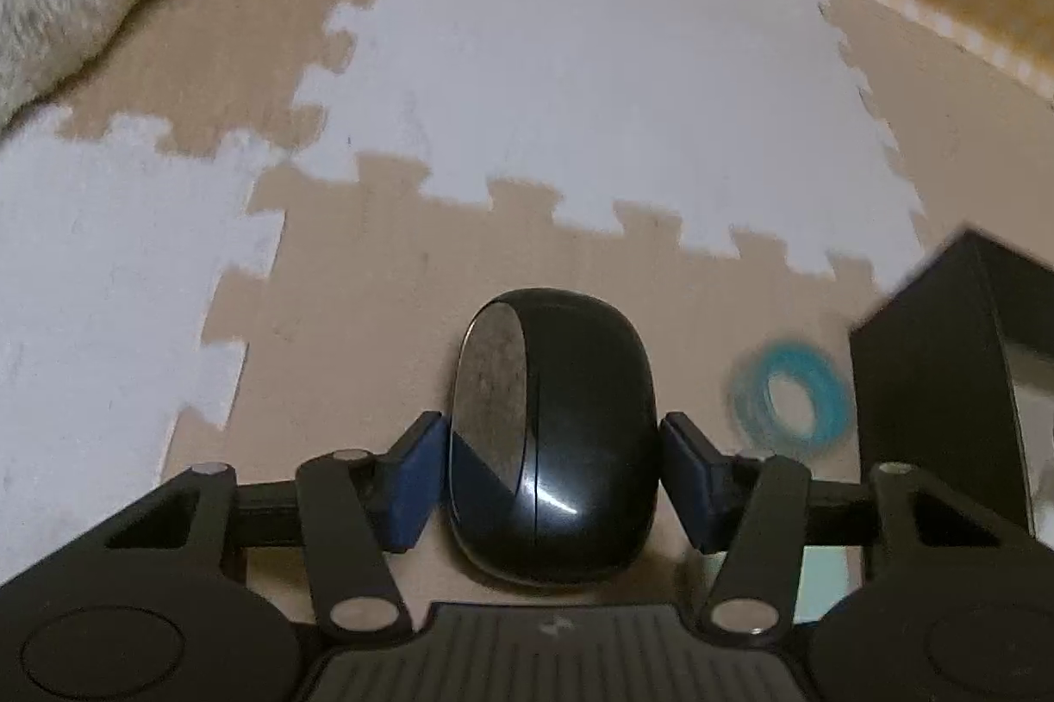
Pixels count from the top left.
Q: Does the black mouse stretch wider than 62 mm?
A: no
Q: Give an estimate of the overall length of the black mouse. [millimetres] Just the number.
A: 66
